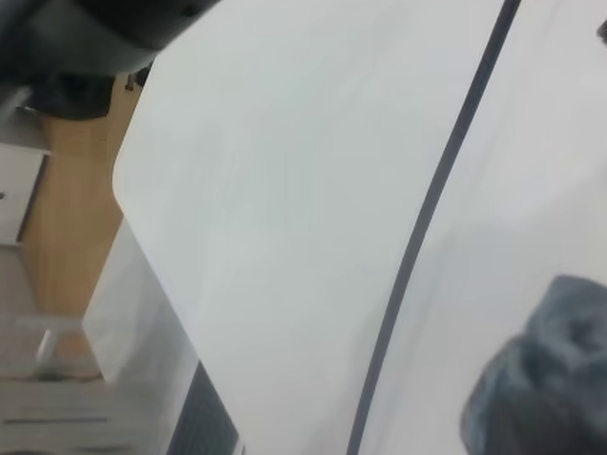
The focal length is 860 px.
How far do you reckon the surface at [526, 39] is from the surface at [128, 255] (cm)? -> about 120cm
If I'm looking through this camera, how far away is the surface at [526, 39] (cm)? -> about 44cm
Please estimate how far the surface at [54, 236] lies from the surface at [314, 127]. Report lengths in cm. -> about 284cm
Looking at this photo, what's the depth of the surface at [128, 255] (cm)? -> about 156cm
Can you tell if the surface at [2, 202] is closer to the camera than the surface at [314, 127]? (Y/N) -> N
